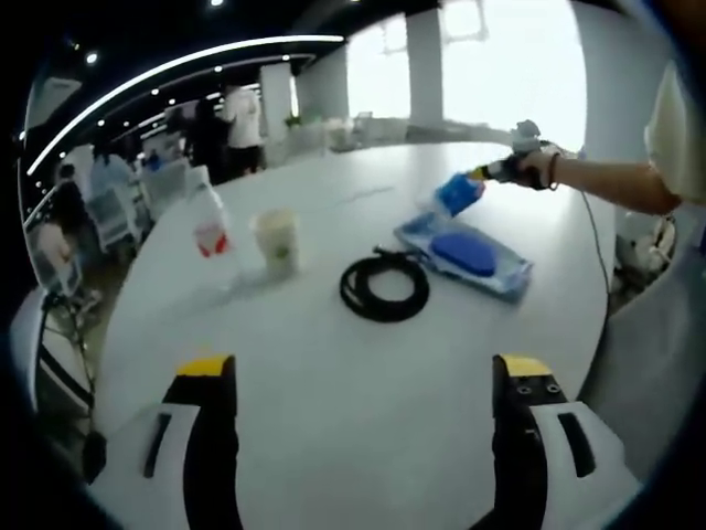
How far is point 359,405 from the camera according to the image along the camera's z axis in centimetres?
17.0

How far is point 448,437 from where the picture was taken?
0.449 feet

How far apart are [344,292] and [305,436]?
0.557ft

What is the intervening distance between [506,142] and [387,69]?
7.317 feet

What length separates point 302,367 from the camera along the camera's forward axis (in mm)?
202

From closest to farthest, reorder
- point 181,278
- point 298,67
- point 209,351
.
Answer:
point 209,351
point 181,278
point 298,67

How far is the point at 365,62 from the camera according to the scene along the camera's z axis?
9.686 feet

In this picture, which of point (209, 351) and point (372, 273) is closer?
point (209, 351)

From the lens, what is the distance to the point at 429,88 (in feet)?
7.52

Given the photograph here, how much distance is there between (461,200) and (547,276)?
0.22 metres

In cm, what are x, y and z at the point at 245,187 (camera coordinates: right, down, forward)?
(-42.5, -26.2, 74.7)

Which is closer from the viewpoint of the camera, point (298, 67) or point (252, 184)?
point (252, 184)

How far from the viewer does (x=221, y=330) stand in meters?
0.24

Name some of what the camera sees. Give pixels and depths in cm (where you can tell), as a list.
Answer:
- forearm (618, 188)
- red label (220, 240): 25.2 cm
- white table (331, 375): 19.5 cm
- flat blue package (463, 256): 31.4 cm
- small blue packet (455, 193): 42.5 cm
- paper cup (276, 243): 28.1 cm

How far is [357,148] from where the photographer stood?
8.202 ft

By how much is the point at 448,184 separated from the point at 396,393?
15.77 inches

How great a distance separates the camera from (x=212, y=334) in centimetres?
23.1

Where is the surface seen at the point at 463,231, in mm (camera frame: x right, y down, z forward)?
(170, -47, 366)
